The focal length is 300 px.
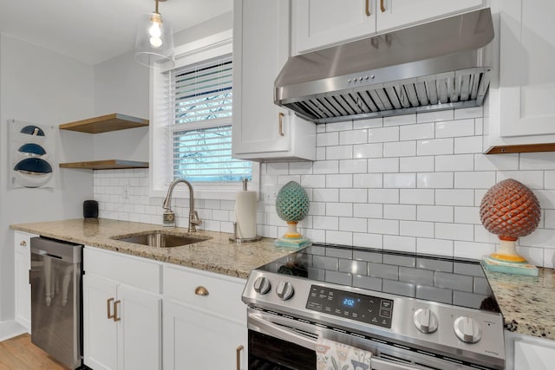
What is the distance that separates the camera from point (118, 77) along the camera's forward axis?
2885 millimetres

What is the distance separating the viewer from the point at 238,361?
1227 mm

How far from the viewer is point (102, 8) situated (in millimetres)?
2109

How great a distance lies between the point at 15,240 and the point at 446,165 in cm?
322

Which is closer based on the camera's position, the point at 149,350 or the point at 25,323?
the point at 149,350

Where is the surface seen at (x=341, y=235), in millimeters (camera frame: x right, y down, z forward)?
(357, 282, 1678)

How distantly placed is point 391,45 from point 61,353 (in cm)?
266

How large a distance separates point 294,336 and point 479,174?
1.07 meters

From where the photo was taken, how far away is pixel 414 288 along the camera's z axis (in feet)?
3.28

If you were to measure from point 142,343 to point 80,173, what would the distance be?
83.8 inches

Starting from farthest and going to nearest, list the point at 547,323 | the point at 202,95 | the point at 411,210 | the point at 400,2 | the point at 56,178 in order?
1. the point at 56,178
2. the point at 202,95
3. the point at 411,210
4. the point at 400,2
5. the point at 547,323

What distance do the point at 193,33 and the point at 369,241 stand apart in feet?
6.67

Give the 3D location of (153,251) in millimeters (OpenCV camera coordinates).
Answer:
(-641, 344, 1544)

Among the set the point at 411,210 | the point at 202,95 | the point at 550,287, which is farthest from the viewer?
the point at 202,95

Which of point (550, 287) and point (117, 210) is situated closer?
point (550, 287)

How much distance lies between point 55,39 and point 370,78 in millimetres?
2842

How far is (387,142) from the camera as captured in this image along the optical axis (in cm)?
156

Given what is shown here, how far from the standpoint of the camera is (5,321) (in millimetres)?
2488

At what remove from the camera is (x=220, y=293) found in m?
1.30

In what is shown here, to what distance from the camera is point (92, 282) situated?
1.85 metres

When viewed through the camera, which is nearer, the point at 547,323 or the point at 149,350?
the point at 547,323

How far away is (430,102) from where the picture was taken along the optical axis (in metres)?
1.39

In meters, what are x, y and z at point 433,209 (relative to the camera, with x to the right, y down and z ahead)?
(0.75, 0.12, 1.45)
